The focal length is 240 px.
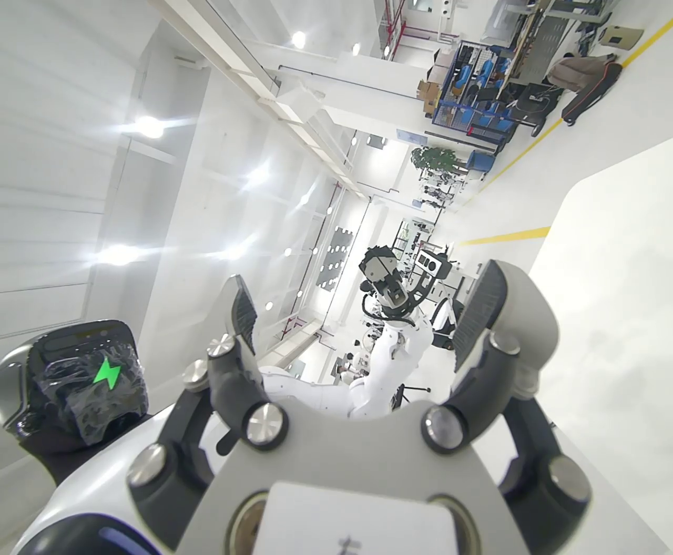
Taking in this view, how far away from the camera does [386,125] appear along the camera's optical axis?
4813 mm

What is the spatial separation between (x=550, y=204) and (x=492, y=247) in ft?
3.38

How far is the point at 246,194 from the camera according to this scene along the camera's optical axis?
17.670ft

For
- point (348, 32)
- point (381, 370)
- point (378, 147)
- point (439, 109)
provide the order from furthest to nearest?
point (378, 147)
point (348, 32)
point (439, 109)
point (381, 370)

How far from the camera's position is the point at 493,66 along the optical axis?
3.62 meters

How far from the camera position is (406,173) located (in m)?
7.26

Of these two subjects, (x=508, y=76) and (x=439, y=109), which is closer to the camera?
(x=508, y=76)

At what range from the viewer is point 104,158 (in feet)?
10.86

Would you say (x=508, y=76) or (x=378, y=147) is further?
(x=378, y=147)

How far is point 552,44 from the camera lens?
2.92m

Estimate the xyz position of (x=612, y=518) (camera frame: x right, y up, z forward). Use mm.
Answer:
(356, -361, 318)

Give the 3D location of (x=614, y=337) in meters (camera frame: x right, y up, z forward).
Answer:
(0.443, -0.133, 0.402)

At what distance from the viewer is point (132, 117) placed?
3.46 m

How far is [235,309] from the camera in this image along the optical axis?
100 millimetres

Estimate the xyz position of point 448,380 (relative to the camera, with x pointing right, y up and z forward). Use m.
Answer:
(1.116, -1.467, 2.834)

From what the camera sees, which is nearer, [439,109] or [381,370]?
[381,370]

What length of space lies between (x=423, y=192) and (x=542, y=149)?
430.1 centimetres

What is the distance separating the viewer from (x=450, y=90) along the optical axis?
406.7 cm

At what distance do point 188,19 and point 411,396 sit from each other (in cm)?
697.8

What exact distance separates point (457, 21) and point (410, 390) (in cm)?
728.0

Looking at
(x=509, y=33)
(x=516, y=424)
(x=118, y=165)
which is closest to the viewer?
(x=516, y=424)

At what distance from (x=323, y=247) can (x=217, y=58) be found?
5.38 m

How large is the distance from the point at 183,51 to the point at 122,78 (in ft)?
3.79
